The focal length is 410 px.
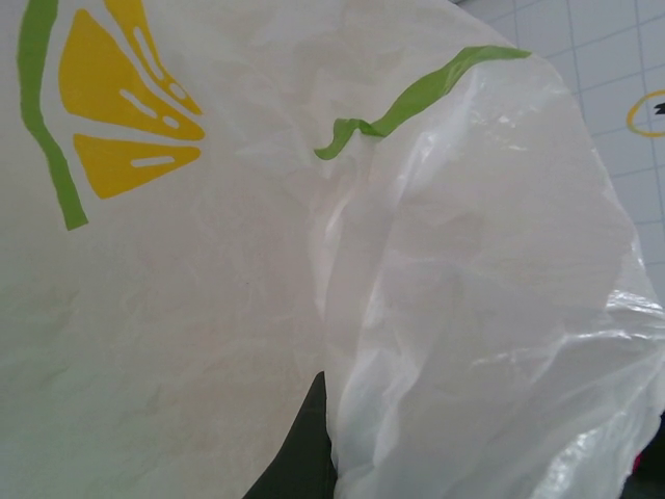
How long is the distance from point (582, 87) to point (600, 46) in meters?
0.061

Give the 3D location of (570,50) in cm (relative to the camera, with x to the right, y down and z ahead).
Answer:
(38.3, -32.1, 64.4)

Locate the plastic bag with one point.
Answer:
[208, 313]

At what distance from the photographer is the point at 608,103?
2.053 ft

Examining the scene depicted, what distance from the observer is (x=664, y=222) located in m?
0.607

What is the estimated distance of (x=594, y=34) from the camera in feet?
2.044

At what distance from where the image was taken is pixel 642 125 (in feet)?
1.986

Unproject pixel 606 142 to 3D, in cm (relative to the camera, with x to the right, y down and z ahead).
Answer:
(43.4, -17.1, 63.5)

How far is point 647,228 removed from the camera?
61.9 cm

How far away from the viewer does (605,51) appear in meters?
0.618

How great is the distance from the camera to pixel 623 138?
62.1 centimetres

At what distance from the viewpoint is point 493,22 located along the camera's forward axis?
70.5cm
